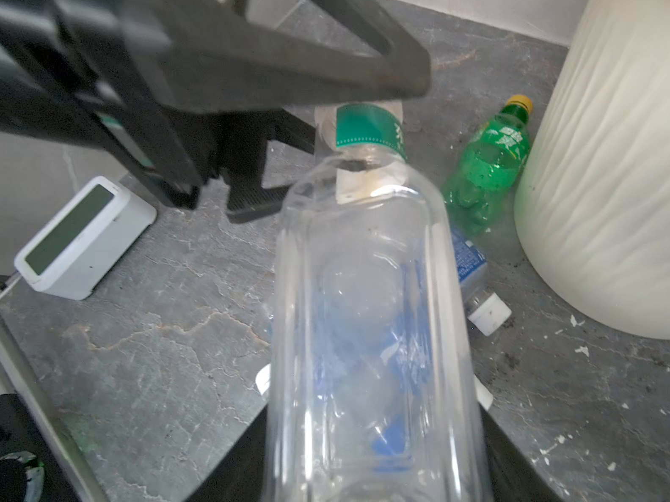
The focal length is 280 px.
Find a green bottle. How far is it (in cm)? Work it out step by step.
Location: (475, 189)
Edges: (466, 147), (516, 177)
Apparent span = √((516 − 466)² + (177 − 147)²) = 58 px
Real span ≈ 5.6 cm
Depth = focal length × real span / apparent span = 280 × 5.6 / 58 = 27.0 cm
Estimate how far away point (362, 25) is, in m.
0.091
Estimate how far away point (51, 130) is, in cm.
9.1
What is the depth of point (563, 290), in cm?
25.9
